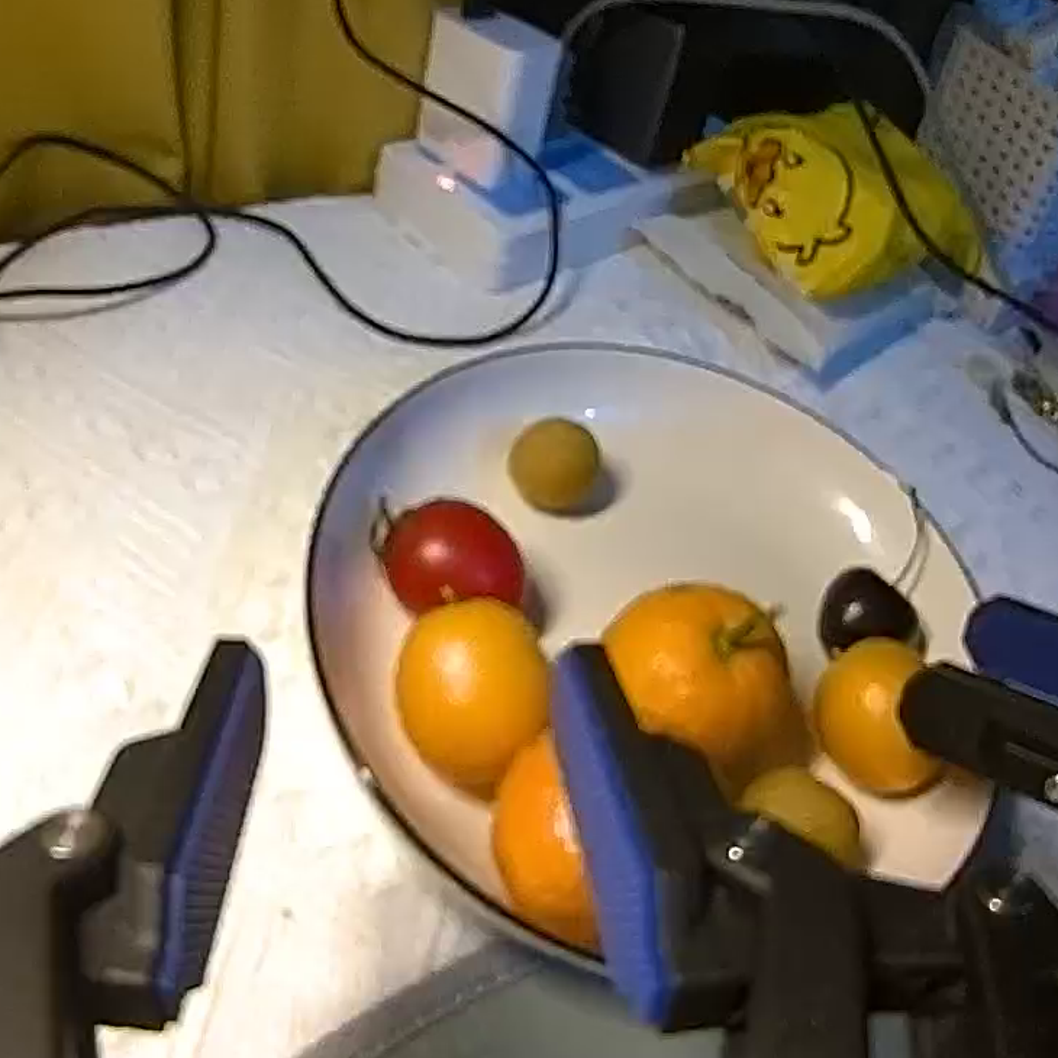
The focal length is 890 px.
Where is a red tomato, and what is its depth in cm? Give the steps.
Location: (452, 552)
Edges: (380, 557), (521, 553)
Size in pixels = sqrt((521 - 380)^2 + (557 - 553)^2) = 141 px
Real size: about 3.1 cm
Distance = focal length * real size / size in pixels = 890 * 3.1 / 141 = 19.6 cm
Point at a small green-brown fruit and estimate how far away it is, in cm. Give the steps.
Location: (554, 463)
Edges: (506, 467), (605, 467)
Size in pixels = 605 - 506 = 99 px
Real size: about 2.6 cm
Distance = focal length * real size / size in pixels = 890 * 2.6 / 99 = 23.4 cm
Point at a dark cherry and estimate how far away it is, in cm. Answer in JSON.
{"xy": [865, 610], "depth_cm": 19.8}
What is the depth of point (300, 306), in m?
0.29
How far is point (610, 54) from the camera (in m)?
0.32
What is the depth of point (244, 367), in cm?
26.6
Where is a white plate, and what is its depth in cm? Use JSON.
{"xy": [699, 412], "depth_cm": 25.0}
